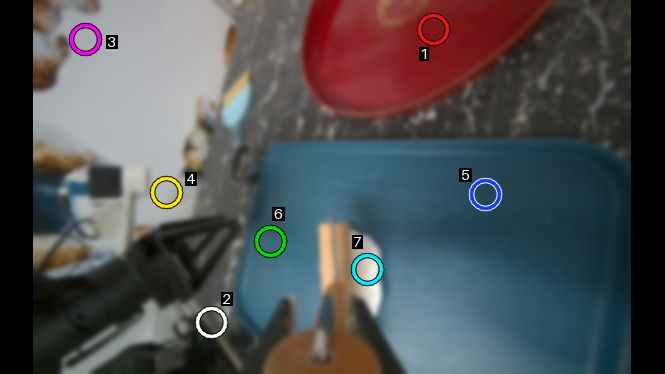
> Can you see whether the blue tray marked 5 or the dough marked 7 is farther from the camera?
The dough
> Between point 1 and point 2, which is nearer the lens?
Point 1
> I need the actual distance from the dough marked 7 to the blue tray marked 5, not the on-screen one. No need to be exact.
12 centimetres
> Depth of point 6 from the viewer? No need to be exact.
34 centimetres
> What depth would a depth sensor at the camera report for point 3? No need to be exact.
44 centimetres
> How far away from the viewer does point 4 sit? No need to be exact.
58 centimetres
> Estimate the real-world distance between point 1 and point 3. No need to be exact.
68 centimetres
